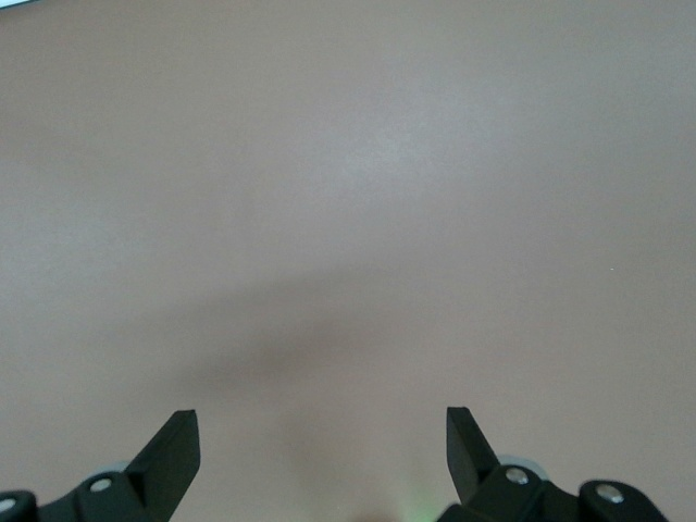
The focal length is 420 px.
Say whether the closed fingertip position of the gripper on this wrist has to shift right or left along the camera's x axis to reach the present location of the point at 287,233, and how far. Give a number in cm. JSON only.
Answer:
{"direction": "left", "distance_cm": 8.5}

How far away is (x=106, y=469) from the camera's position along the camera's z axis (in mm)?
694

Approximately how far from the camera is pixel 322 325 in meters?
0.66

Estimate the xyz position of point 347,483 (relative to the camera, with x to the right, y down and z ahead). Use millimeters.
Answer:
(-6, 370, 701)

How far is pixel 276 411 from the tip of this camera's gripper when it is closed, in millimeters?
561

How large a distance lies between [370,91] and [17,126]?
20.61 inches

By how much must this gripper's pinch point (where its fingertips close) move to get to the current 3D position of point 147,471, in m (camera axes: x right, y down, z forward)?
(-0.045, -0.002, -0.049)

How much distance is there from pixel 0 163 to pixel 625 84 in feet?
3.06

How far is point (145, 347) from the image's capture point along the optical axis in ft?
2.19

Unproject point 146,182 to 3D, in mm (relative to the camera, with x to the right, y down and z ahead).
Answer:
(-308, -121, 630)

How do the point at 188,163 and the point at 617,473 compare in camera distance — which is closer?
the point at 188,163

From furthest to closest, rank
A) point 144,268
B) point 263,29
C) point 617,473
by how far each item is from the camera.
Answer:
1. point 617,473
2. point 144,268
3. point 263,29

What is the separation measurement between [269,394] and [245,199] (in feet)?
1.02

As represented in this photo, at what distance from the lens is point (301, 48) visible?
602 mm

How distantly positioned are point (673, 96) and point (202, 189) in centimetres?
70.8

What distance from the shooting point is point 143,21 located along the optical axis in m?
0.60

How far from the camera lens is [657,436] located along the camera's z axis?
0.69m

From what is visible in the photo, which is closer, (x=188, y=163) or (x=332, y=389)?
(x=188, y=163)

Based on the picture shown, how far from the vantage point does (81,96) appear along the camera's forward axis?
2.005 ft

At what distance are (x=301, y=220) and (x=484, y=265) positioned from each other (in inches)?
11.36

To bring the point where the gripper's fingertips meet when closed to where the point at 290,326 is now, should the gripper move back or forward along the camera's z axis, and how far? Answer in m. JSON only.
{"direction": "forward", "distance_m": 0.498}

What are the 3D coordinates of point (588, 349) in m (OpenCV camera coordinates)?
(0.380, 0.139, 0.667)

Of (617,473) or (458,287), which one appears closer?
(458,287)

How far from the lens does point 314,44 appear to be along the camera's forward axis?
1.972 feet

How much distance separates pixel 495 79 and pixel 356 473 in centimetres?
65.6

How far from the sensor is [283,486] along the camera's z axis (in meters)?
0.70

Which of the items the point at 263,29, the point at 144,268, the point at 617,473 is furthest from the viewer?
the point at 617,473
